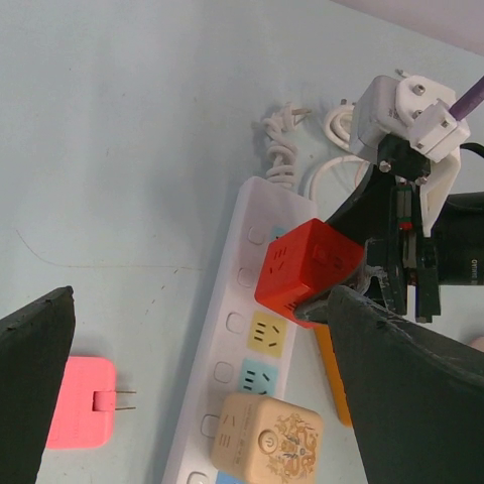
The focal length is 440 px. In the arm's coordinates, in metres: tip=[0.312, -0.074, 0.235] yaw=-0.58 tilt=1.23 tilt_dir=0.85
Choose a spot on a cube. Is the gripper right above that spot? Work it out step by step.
Cube: pixel (306, 264)
Going straight down, the gripper lands at: (106, 352)
Offset right in the picture ≈ 0.124 m
Offset up in the picture ≈ 0.056 m
Picture right, in the arm's axes = (cos(yaw), sin(yaw)) = (cos(-0.58), sin(-0.58)) = (0.836, -0.548)
Picture up, in the arm's axes = (-sin(yaw), cos(yaw)) = (0.548, 0.836)
Move = offset right · picture right + offset up · picture up = 0.124 · (0.836, -0.548) + 0.056 · (0.548, 0.836) = (0.134, -0.021) m
New position = tip + move = (0.312, -0.074) + (0.134, -0.021) = (0.446, -0.095) m
Length of the move = √(0.134² + (-0.021)²) = 0.136 m
Lined up (within 0.02 m)? 0.136 ≥ 0.02, so no
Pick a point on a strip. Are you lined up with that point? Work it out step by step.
Strip: pixel (249, 242)
Going straight down, the gripper lands at: (106, 352)
Offset right in the picture ≈ 0.118 m
Offset up in the picture ≈ 0.098 m
Picture right, in the arm's axes = (cos(yaw), sin(yaw)) = (cos(-0.58), sin(-0.58)) = (0.836, -0.548)
Picture up, in the arm's axes = (-sin(yaw), cos(yaw)) = (0.548, 0.836)
Move = offset right · picture right + offset up · picture up = 0.118 · (0.836, -0.548) + 0.098 · (0.548, 0.836) = (0.152, 0.017) m
New position = tip + move = (0.312, -0.074) + (0.152, 0.017) = (0.464, -0.057) m
Length of the move = √(0.152² + 0.017²) = 0.153 m
Lined up (within 0.02 m)? 0.153 ≥ 0.02, so no
